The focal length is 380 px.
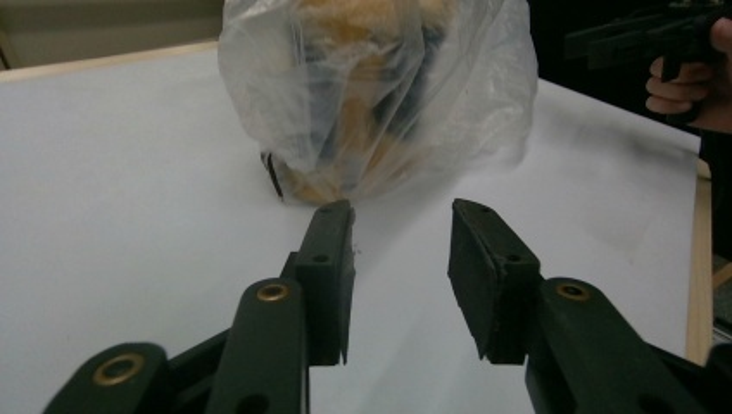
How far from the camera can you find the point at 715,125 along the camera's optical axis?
1.156 ft

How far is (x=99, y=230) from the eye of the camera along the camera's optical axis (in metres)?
0.21

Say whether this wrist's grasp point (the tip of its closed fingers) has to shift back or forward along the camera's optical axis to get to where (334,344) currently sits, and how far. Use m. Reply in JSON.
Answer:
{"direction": "back", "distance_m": 0.037}

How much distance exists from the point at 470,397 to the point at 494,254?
128 mm

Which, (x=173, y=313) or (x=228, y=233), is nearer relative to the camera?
(x=173, y=313)

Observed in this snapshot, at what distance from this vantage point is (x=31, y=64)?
120.2cm

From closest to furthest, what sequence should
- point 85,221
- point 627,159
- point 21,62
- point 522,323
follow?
point 522,323 < point 85,221 < point 627,159 < point 21,62

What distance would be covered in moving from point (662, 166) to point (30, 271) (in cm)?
54.1

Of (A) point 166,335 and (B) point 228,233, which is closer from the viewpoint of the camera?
(A) point 166,335

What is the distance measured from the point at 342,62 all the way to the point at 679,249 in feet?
0.98

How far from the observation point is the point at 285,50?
193 millimetres

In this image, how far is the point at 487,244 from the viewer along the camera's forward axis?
0.08 m

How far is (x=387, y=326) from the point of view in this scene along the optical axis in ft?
0.64

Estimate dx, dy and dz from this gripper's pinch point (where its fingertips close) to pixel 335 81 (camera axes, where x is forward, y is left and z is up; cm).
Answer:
(8.9, 2.6, 7.4)

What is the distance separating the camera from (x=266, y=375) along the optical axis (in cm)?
5.1

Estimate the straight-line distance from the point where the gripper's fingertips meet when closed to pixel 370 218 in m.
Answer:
0.14

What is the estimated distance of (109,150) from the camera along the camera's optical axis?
26.8cm

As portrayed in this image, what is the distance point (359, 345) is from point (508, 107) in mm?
265

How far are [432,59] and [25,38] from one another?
150.1 cm

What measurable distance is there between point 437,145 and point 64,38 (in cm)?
151.3

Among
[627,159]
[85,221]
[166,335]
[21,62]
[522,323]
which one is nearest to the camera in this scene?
[522,323]

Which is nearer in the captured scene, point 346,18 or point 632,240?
point 346,18

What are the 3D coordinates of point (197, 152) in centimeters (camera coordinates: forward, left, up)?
(28.3, 12.7, 4.1)

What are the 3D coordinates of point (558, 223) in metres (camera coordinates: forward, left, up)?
(0.289, -0.151, -0.013)

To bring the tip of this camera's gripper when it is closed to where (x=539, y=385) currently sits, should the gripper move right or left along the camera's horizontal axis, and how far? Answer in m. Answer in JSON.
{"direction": "right", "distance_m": 0.021}

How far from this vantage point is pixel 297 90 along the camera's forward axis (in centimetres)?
20.3

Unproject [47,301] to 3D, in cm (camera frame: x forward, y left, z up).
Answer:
(17.7, 15.1, -4.5)
